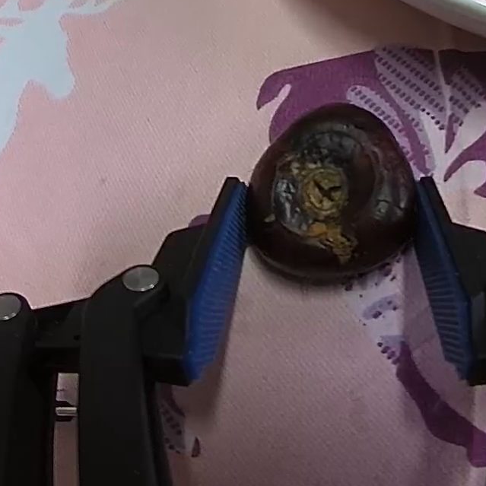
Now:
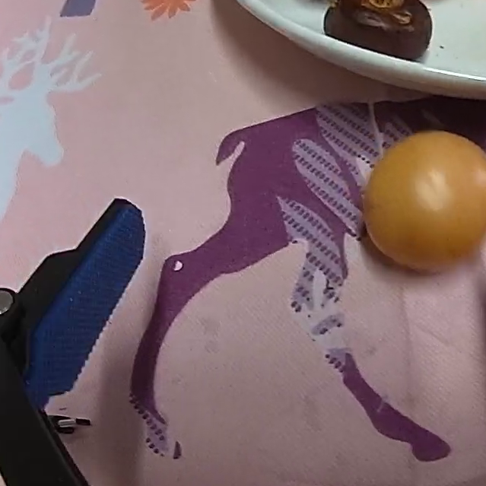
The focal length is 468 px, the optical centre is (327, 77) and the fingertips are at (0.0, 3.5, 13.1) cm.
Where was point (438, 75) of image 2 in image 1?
out of view
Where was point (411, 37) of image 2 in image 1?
out of view
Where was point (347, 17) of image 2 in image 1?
out of view
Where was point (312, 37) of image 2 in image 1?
out of view
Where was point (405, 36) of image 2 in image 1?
out of view
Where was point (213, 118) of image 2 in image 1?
[253, 54]
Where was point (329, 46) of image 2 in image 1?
out of view
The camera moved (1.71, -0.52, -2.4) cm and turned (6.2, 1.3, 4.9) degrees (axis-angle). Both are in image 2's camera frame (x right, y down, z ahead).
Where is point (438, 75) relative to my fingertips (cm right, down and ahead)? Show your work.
In image 1: out of view, so can't triangulate
Depth ≈ 14.5 cm
Right of the camera = (x - centre x) · depth / focal length = (438 - 327) · 14.5 / 468 = 3.4 cm
Down from the camera = (y - centre y) · depth / focal length = (75 - 77) · 14.5 / 468 = -0.1 cm
From the fingertips = (right, down, depth) - fingertips = (3.4, -0.1, 14.5) - (0.0, 3.5, 13.1) = (3.4, -3.6, 1.4) cm
Would the fingertips close on that exact spot? no
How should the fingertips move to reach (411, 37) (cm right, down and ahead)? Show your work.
In image 1: out of view, so can't triangulate
Depth ≈ 17.0 cm
Right of the camera = (x - centre x) · depth / focal length = (411 - 327) · 17.0 / 468 = 3.1 cm
Down from the camera = (y - centre y) · depth / focal length = (37 - 77) · 17.0 / 468 = -1.5 cm
From the fingertips = (right, down, depth) - fingertips = (3.1, -1.5, 17.0) - (0.0, 3.5, 13.1) = (3.1, -5.0, 3.9) cm
Would the fingertips close on that exact spot? no
